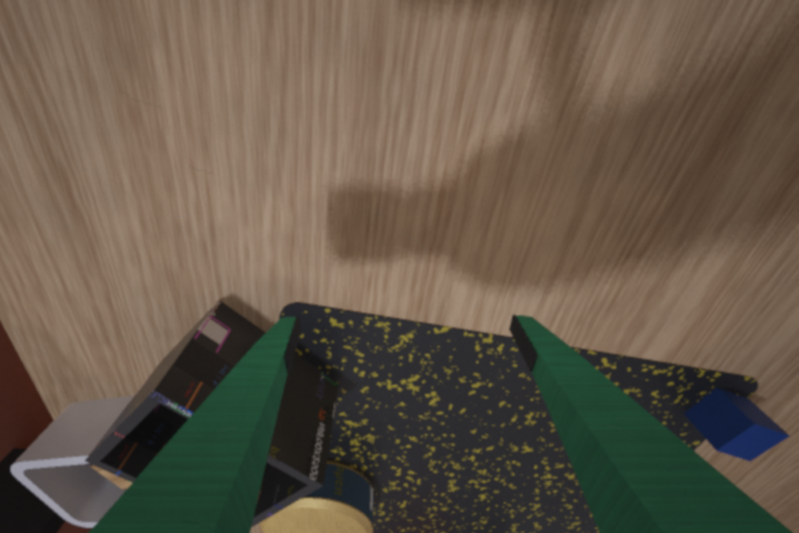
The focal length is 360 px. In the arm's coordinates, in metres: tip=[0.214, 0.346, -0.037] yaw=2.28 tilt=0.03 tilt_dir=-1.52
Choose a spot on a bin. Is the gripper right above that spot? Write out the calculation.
Bin: pixel (191, 388)
Going straight down, the gripper lands at: (399, 249)
Gap right in the image ≈ -0.093 m
Gap up in the image ≈ -0.040 m
Image right, in the arm's axes = (cos(yaw), sin(yaw)) = (cos(2.28), sin(2.28)) = (-0.651, 0.759)
Image up, in the arm's axes = (-sin(yaw), cos(yaw)) = (-0.759, -0.651)
Move = gap right × image right + gap up × image up = -0.093 × (-0.651, 0.759) + (-0.040) × (-0.759, -0.651) = (0.091, -0.045) m
Goal = tip + move = (0.214, 0.346) + (0.091, -0.045) = (0.305, 0.301) m
Distance to move = √(0.091² + (-0.045)²) = 0.102 m
Lined up (within 0.02 m)? 0.102 ≥ 0.02, so no
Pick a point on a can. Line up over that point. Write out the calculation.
Can: pixel (326, 517)
Going straight down, the gripper lands at: (399, 249)
Gap right in the image ≈ -0.048 m
Gap up in the image ≈ -0.192 m
Image right, in the arm's axes = (cos(yaw), sin(yaw)) = (cos(2.28), sin(2.28)) = (-0.651, 0.759)
Image up, in the arm's axes = (-sin(yaw), cos(yaw)) = (-0.759, -0.651)
Move = gap right × image right + gap up × image up = -0.048 × (-0.651, 0.759) + (-0.192) × (-0.759, -0.651) = (0.177, 0.089) m
Goal = tip + move = (0.214, 0.346) + (0.177, 0.089) = (0.391, 0.435) m
Distance to move = √(0.177² + 0.089²) = 0.198 m
Lined up to begin with (within 0.02 m)? 0.198 ≥ 0.02, so no
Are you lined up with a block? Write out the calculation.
Block: pixel (735, 425)
Going straight down, the gripper lands at: (399, 249)
Gap right in the image ≈ 0.199 m
Gap up in the image ≈ -0.103 m
Image right, in the arm's axes = (cos(yaw), sin(yaw)) = (cos(2.28), sin(2.28)) = (-0.651, 0.759)
Image up, in the arm's axes = (-sin(yaw), cos(yaw)) = (-0.759, -0.651)
Move = gap right × image right + gap up × image up = 0.199 × (-0.651, 0.759) + (-0.103) × (-0.759, -0.651) = (-0.051, 0.218) m
Goal = tip + move = (0.214, 0.346) + (-0.051, 0.218) = (0.163, 0.564) m
Distance to move = √((-0.051)² + 0.218²) = 0.224 m
Lined up (within 0.02 m)? 0.224 ≥ 0.02, so no
